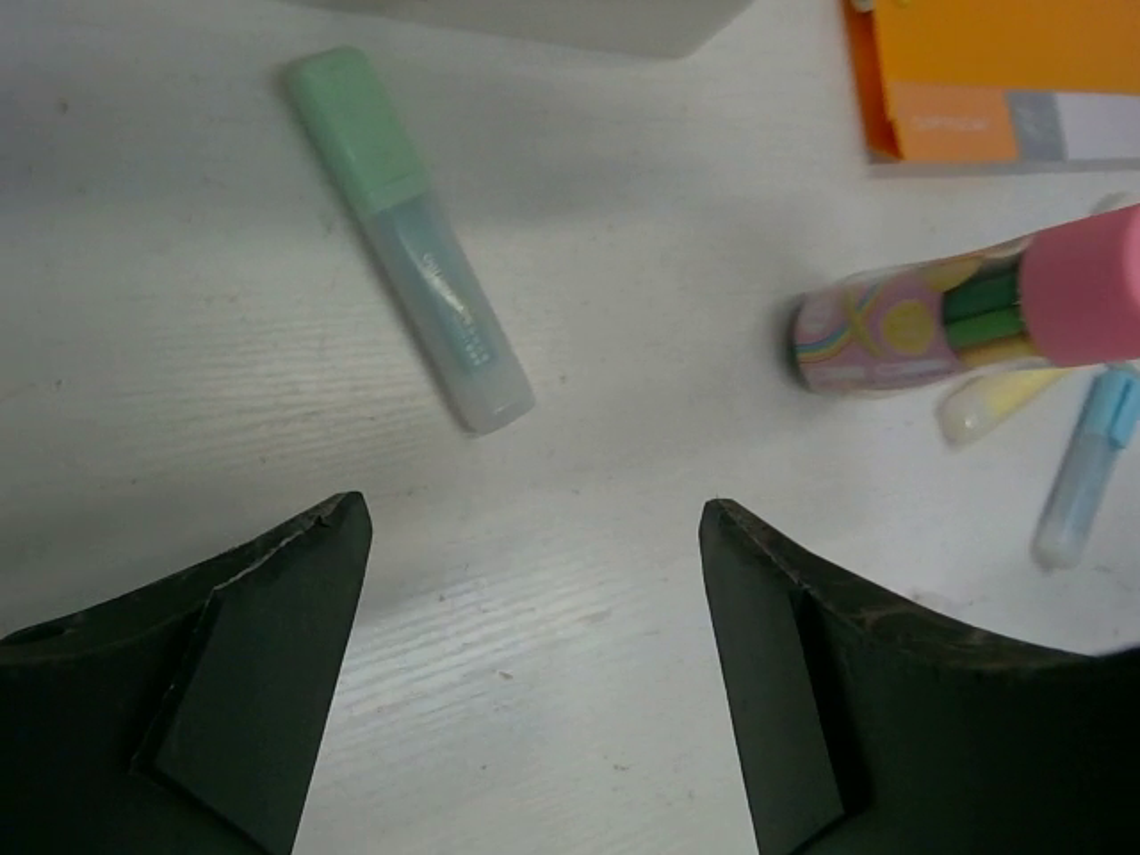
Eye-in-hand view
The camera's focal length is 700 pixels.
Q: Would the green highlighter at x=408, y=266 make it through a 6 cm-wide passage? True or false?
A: true
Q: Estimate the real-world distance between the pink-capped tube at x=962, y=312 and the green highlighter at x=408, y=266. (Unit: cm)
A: It comes to 17 cm.
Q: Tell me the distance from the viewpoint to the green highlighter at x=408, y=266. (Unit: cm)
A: It's about 21 cm away.
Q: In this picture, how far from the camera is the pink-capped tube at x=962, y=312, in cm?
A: Around 22 cm.
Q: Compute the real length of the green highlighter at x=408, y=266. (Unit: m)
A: It comes to about 0.12 m.
